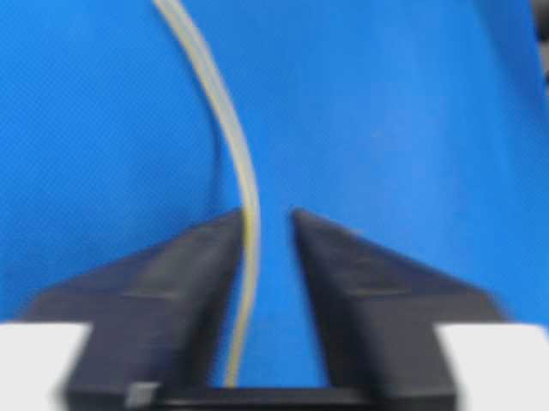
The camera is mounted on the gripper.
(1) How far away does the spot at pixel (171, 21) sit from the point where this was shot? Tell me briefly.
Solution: About 18.1 centimeters from the camera.
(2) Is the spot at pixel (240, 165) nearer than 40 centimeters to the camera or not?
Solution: Yes
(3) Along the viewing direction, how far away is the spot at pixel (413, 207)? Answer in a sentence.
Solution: Its depth is about 20.1 centimeters.
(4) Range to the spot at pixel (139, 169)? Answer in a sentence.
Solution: It's roughly 17.2 centimeters from the lens.
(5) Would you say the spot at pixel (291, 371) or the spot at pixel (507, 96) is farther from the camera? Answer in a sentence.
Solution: I think the spot at pixel (507, 96).
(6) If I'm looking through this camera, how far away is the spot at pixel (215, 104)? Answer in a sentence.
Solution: I'd say 18.2 centimeters.
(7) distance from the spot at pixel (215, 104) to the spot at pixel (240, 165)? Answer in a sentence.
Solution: It's about 2.2 centimeters.
